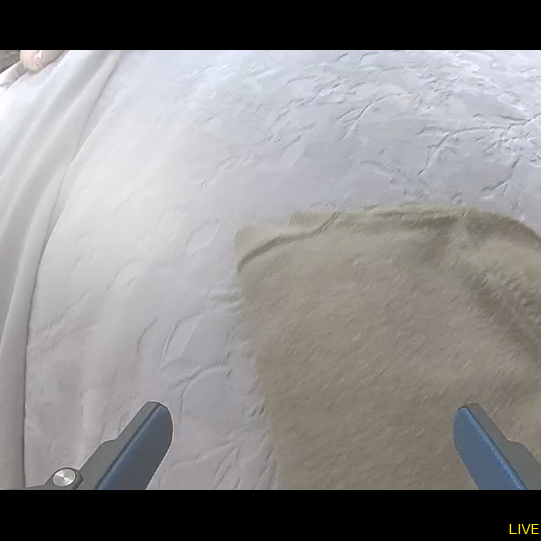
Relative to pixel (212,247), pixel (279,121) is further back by 5.8 centimetres.
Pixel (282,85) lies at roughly 34.6 centimetres from the camera.
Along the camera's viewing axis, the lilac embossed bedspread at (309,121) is 30.6 centimetres out.
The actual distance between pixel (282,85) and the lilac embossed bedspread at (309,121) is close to 8.1 centimetres.
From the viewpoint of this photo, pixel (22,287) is 28.2 centimetres away.
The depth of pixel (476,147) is 25.4 centimetres.
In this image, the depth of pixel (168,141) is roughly 34.2 centimetres.
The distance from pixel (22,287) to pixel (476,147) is 45.5 centimetres.
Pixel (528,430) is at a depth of 13.6 centimetres.
